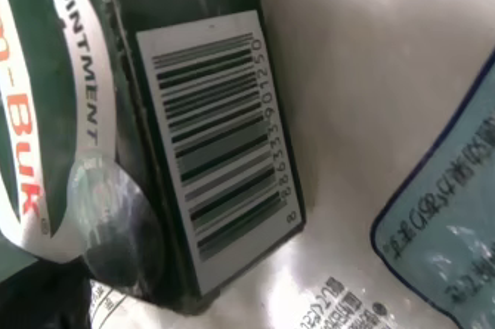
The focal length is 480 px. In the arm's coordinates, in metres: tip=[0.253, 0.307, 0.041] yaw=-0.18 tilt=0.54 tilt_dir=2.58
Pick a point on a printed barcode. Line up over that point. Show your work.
Printed barcode: at (204, 55)
Going straight down, the gripper lands at: (289, 275)
Gap right in the picture: about 0.005 m, ignoring height (the point only appears left of the landing spot because of the viewpoint)
Gap up in the picture: about 0.049 m
Picture right, in the arm's axes = (cos(yaw), sin(yaw)) = (cos(-0.18), sin(-0.18)) = (0.984, -0.179)
Picture up, in the arm's axes = (-sin(yaw), cos(yaw)) = (0.179, 0.984)
Move = gap right * picture right + gap up * picture up = 0.005 * (0.984, -0.179) + 0.049 * (0.179, 0.984) = (0.014, 0.047) m
New position = tip + move = (0.253, 0.307) + (0.014, 0.047) = (0.267, 0.354) m
Length of the move = sqrt(0.014^2 + 0.047^2) = 0.049 m
Lined up already (within 0.02 m)? 0.049 >= 0.02, so no
